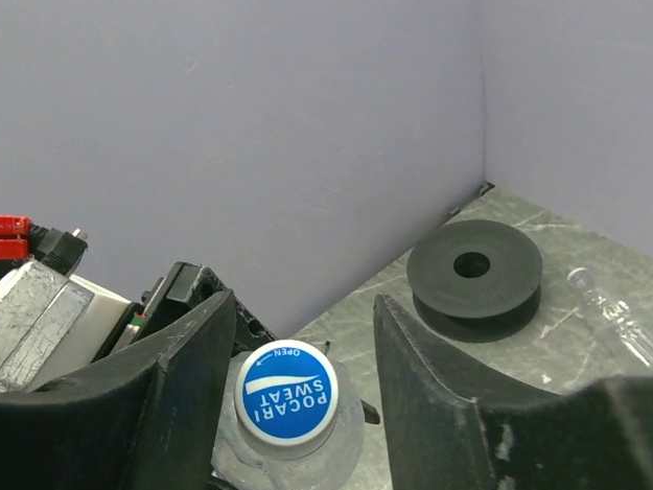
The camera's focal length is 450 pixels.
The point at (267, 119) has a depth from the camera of 61.0 centimetres.
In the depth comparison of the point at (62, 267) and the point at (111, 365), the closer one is the point at (111, 365).
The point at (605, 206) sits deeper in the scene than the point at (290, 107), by 10.3 centimetres.
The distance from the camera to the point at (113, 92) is 49.7 centimetres.
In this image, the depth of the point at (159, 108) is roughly 52.9 centimetres.
